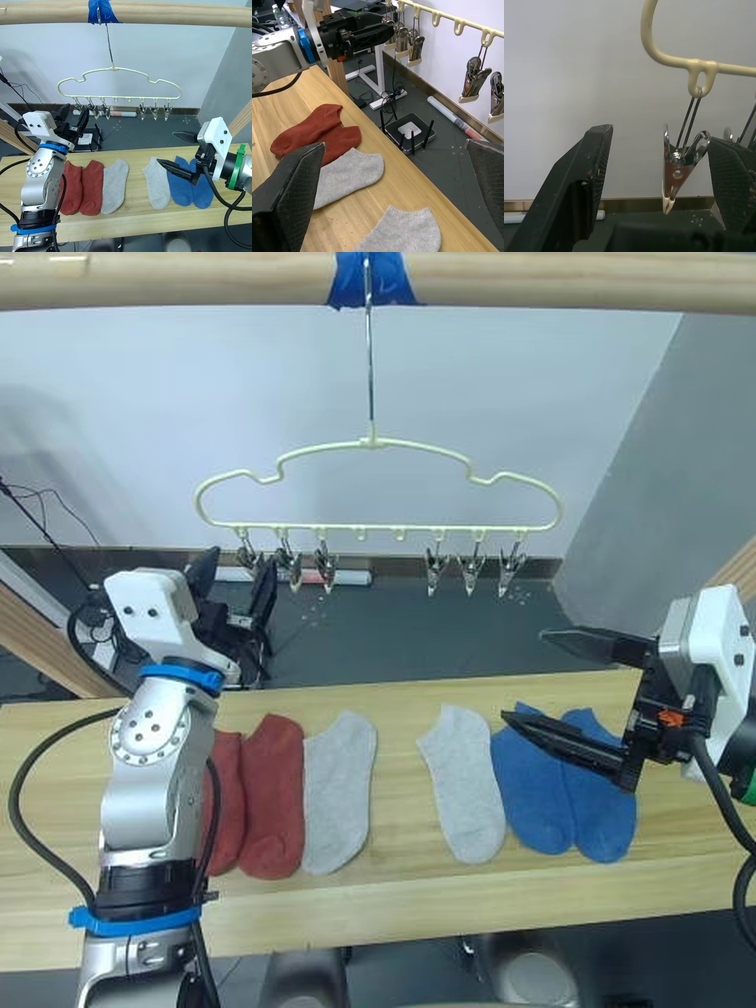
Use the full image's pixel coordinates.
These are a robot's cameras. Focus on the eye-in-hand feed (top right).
Tell me whether the spot at pixel (x=588, y=168) is closer to the camera than the spot at pixel (x=724, y=145). Write 1 for yes and 0 for no. -> 1
I'm checking: the spot at pixel (x=751, y=180) further than 3 cm from the camera? Write 1 for yes and 0 for no. -> 1
the depth at the spot at pixel (x=736, y=151)? Use cm. -> 7.8 cm
how far away is the spot at pixel (x=751, y=180) from the spot at pixel (x=588, y=168)
Use cm. -> 5.4 cm
Camera-to-spot at pixel (x=716, y=150) range? Use cm. -> 9.7 cm
